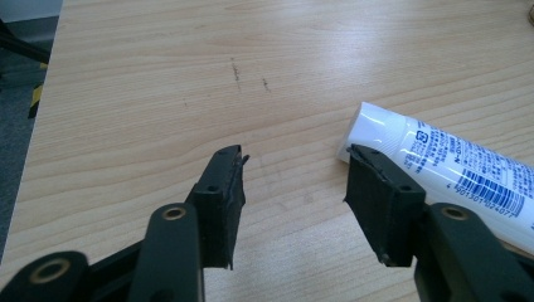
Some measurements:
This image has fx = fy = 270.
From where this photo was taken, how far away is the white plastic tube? 137 millimetres
